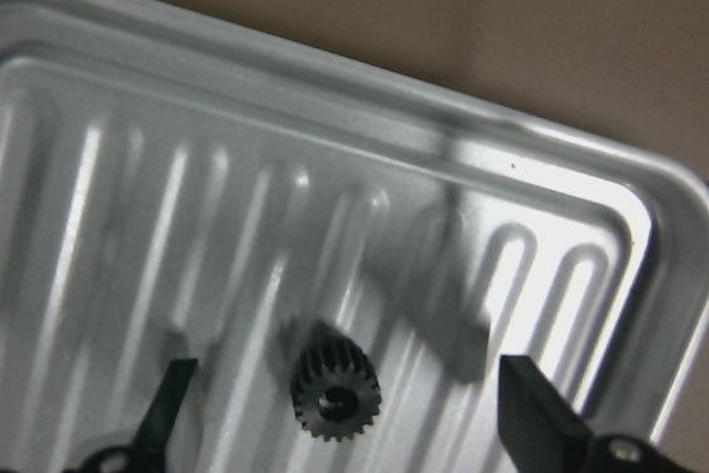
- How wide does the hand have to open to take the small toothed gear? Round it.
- 2cm
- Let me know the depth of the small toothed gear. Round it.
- 14cm
